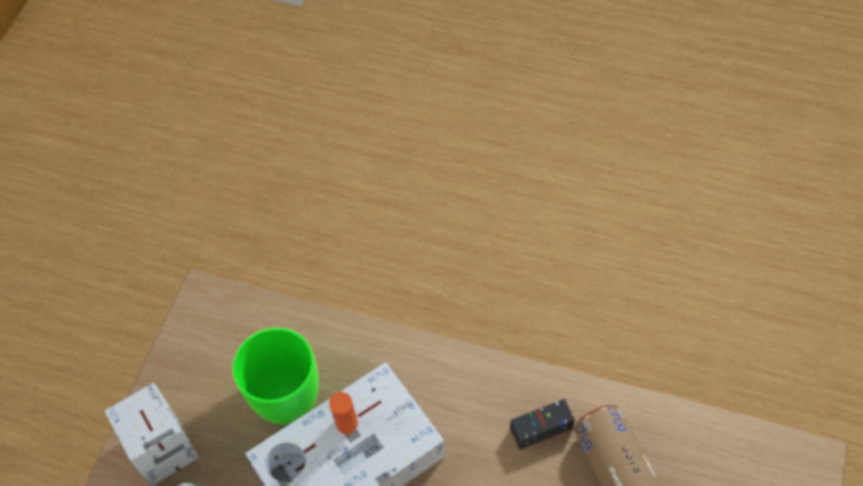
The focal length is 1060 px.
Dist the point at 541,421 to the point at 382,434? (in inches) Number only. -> 6.4
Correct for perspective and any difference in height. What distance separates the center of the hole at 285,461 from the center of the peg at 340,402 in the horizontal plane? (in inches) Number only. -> 2.8
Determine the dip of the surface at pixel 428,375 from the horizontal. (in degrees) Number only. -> 0
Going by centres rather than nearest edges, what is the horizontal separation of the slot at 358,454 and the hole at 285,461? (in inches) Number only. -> 2.9
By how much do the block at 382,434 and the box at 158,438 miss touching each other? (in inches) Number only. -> 2.4
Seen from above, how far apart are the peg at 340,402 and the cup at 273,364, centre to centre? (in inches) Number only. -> 3.5
